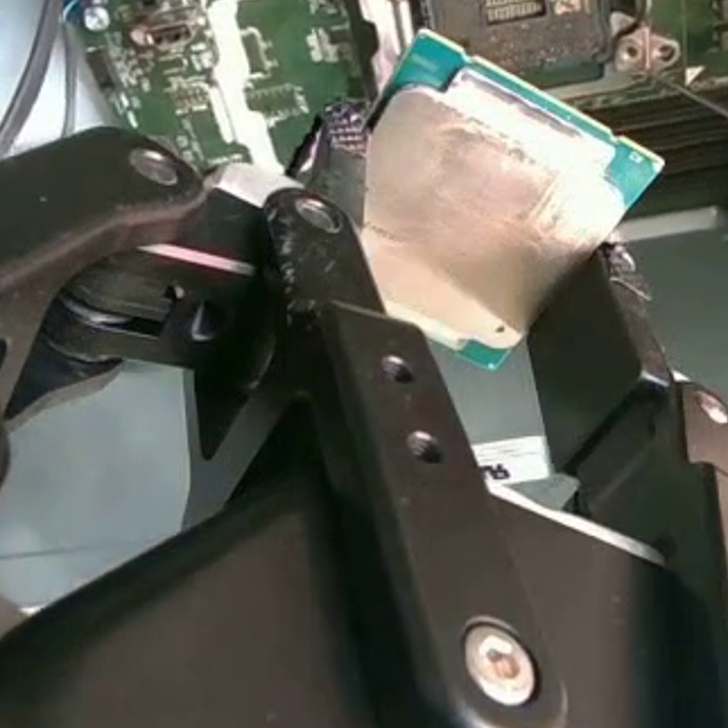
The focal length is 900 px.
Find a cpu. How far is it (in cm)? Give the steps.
Position in the image: (491, 229)
Edge pixels: (364, 146), (575, 264)
Size in pixels = sqrt((575 - 364)**2 + (264 - 146)**2) = 242 px
True size ~ 4.0 cm
Distance from the camera = focal length * true size / size in pixels = 900 * 4.0 / 242 = 14.9 cm
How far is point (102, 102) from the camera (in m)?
0.33
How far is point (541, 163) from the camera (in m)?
0.14
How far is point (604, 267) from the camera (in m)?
0.14
